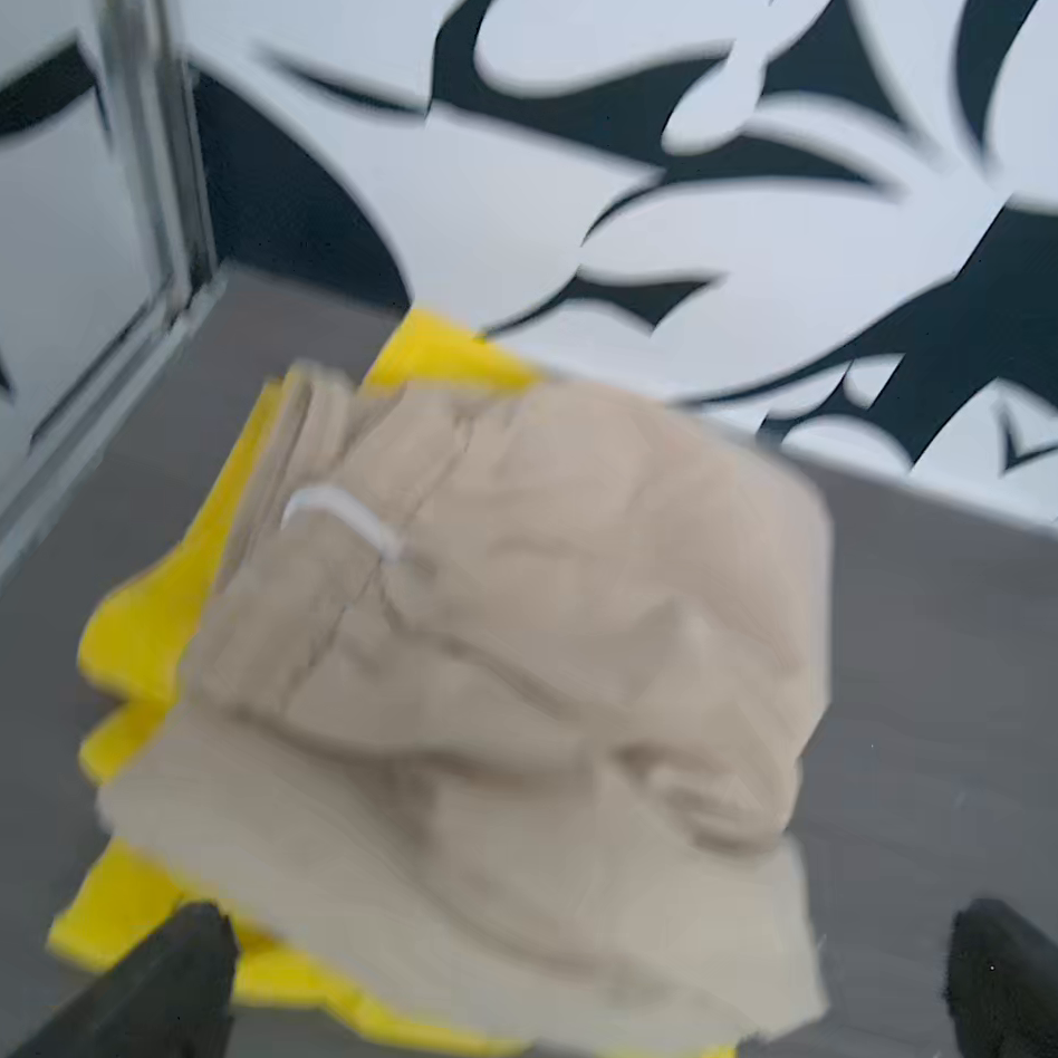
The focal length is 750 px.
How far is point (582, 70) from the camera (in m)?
0.416
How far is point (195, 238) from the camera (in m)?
0.499
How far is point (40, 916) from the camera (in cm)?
26.9
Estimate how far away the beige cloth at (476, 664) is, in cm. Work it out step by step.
True size: about 24.3 cm
Edges: (455, 1026), (492, 393)
Size in the image = sqrt((492 - 455)^2 + (1026 - 393)^2) = 634 px
Distance = focal length * true size / size in the image = 750 * 24.3 / 634 = 28.7 cm
